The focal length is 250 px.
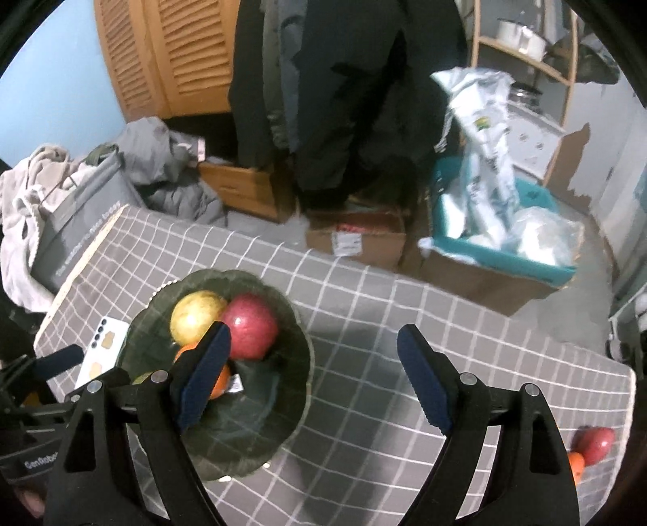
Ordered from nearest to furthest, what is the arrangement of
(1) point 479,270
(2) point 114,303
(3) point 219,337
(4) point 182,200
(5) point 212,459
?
(3) point 219,337
(5) point 212,459
(2) point 114,303
(1) point 479,270
(4) point 182,200

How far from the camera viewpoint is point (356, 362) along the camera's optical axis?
0.24 meters

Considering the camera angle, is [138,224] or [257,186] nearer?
[138,224]

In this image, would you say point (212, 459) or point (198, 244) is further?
point (198, 244)

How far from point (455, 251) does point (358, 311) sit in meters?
0.23

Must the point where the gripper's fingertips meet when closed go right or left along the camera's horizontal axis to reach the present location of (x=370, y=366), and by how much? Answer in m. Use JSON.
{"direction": "right", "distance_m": 0.057}

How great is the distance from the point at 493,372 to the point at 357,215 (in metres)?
0.56

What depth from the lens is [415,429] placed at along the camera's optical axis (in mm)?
194

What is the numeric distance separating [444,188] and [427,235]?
13.6 centimetres

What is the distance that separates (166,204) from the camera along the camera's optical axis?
710 mm

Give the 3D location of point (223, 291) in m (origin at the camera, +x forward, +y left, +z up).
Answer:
(0.277, 0.105, -0.035)

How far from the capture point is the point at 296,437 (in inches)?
7.83

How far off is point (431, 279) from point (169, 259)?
486 mm

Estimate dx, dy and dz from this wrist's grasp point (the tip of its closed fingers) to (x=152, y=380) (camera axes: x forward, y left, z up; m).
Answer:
(-0.065, 0.055, -0.003)

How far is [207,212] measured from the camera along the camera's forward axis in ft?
2.73

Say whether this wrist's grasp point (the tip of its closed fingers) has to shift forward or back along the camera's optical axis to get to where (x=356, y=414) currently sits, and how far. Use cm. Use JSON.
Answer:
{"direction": "forward", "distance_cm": 7.4}

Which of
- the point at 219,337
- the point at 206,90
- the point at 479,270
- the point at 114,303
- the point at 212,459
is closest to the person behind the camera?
the point at 219,337

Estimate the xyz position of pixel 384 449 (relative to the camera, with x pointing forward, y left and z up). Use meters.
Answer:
(0.182, -0.069, -0.180)

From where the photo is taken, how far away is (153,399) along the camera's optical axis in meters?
0.06

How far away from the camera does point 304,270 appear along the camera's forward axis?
1.024ft

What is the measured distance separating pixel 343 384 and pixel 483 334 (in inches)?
7.05

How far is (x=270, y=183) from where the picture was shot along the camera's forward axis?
2.390ft

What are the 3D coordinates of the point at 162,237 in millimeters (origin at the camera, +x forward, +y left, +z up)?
(375, 260, 42)

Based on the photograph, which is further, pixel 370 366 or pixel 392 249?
pixel 392 249

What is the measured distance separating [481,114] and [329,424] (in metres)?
0.47

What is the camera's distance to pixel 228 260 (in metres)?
0.34

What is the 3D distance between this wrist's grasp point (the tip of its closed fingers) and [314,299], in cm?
16.5
